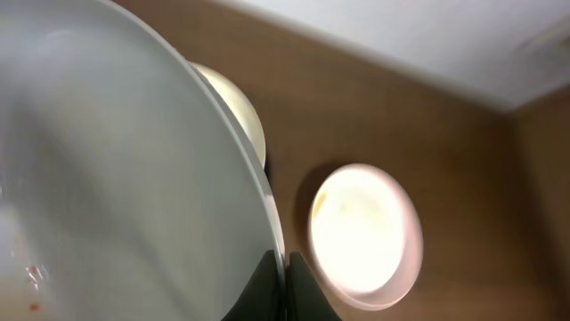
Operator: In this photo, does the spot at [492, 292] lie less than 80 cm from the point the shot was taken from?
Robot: Yes.
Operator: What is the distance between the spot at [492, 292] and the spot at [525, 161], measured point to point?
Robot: 38 cm.
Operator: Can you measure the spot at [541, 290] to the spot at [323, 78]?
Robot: 59 cm.
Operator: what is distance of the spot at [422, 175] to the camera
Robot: 52 cm.
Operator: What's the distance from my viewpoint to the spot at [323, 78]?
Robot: 50 cm.
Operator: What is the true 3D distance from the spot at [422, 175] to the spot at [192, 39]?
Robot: 45 cm.
